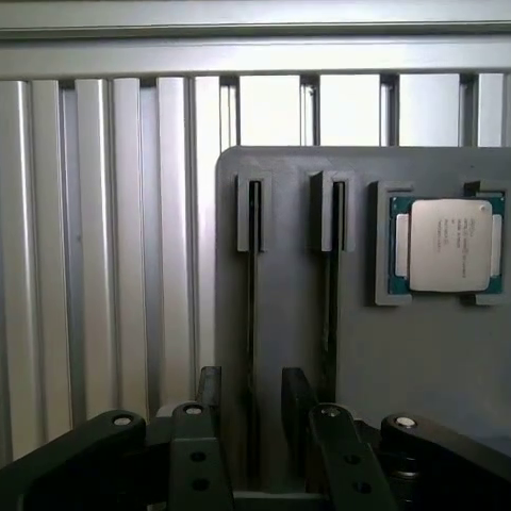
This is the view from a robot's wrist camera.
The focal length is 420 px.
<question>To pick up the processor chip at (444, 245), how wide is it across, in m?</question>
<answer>0.038 metres</answer>
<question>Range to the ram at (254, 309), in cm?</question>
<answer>20.2 centimetres</answer>
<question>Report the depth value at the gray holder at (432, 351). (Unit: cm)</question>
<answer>20.5 centimetres</answer>
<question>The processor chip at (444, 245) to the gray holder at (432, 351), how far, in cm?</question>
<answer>5.5 centimetres</answer>
